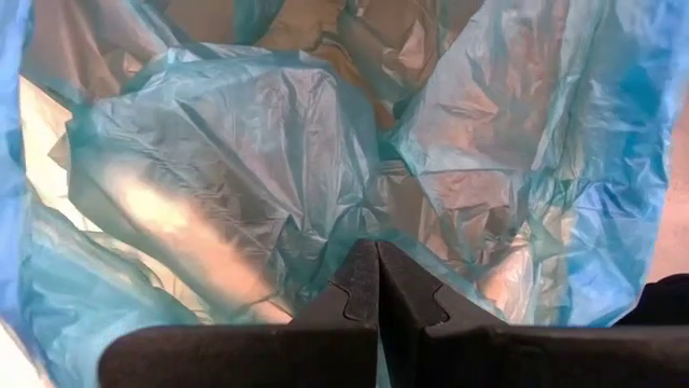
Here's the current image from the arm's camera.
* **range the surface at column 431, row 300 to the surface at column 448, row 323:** 0.9 centimeters
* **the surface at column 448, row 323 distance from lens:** 5.8 centimeters
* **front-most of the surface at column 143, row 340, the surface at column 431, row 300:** the surface at column 143, row 340
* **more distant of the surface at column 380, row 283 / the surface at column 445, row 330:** the surface at column 380, row 283
